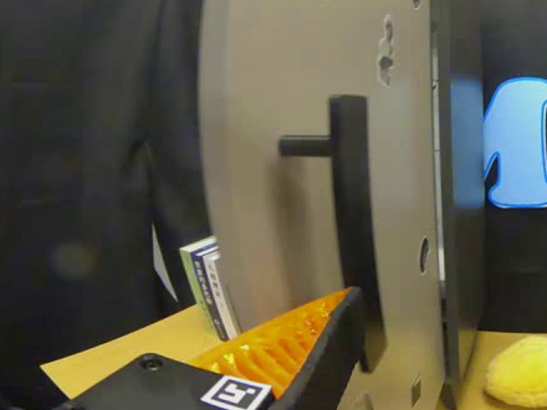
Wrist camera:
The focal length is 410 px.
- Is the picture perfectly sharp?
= No, the picture is somewhat soft and blurry in places.
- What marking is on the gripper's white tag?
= a black-and-white square fiducial pattern
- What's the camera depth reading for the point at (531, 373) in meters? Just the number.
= 0.550
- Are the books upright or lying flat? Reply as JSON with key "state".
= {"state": "upright"}
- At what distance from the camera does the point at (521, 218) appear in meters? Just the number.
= 0.715
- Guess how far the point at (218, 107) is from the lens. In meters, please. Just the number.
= 0.163
